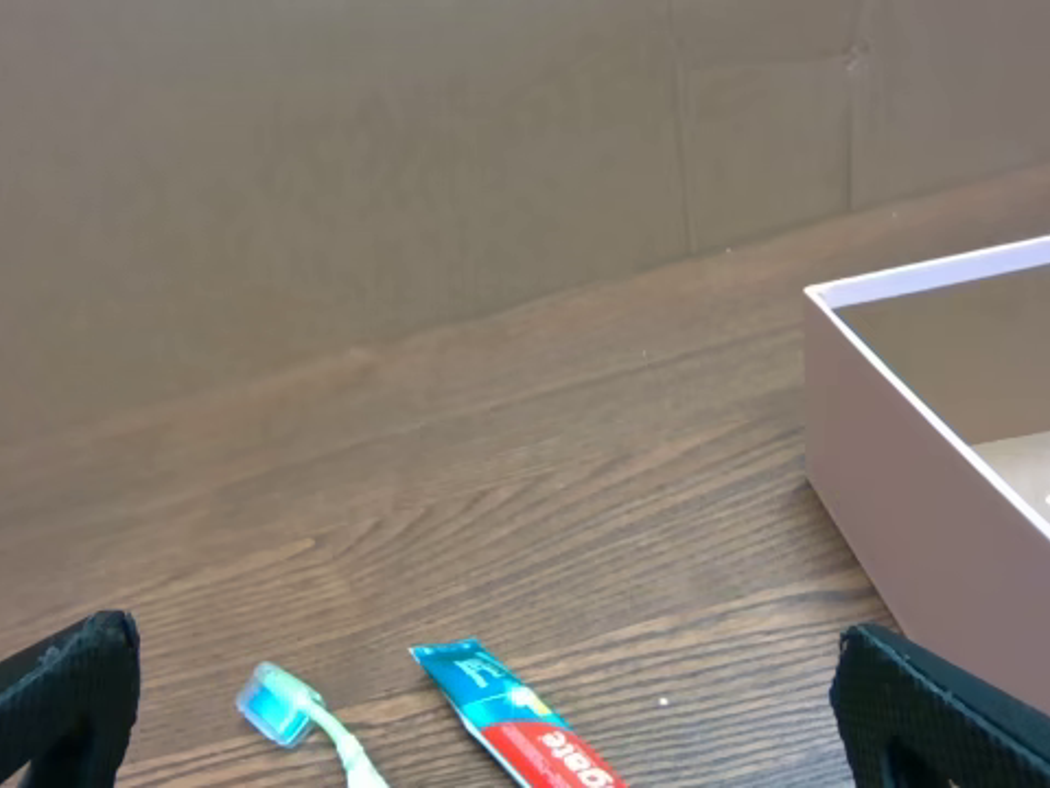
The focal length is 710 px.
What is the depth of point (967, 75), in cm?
56.7
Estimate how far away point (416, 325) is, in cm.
60.4
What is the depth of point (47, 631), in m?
0.39
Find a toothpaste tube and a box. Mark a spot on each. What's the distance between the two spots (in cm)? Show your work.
Toothpaste tube: pixel (512, 721), depth: about 25.5 cm
Box: pixel (998, 357), depth: about 31.0 cm
Difference across the image: about 25.4 cm
Depth difference = 31.0 - 25.5 = 5.5 cm
Straight-line distance = sqrt(difference across the image^2 + depth difference^2) = sqrt(25.4^2 + 5.5^2) = 26.0 cm
